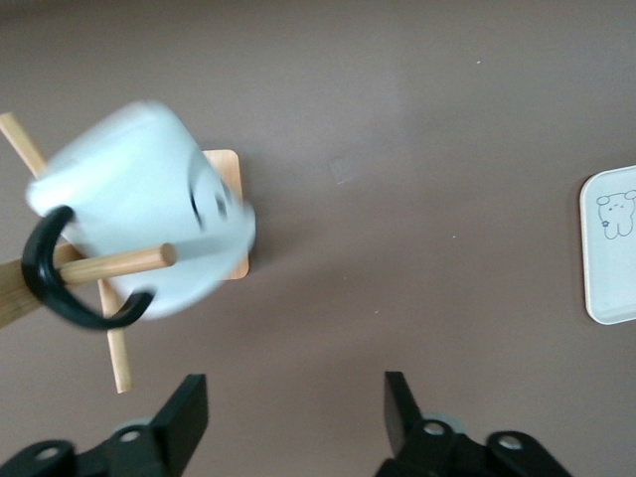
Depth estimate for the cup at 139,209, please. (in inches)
7.7
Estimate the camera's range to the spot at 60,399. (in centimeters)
49.6
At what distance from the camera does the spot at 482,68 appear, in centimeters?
47.5
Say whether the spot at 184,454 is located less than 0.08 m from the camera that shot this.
no
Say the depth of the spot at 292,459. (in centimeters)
54.2
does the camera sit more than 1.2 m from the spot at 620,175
no
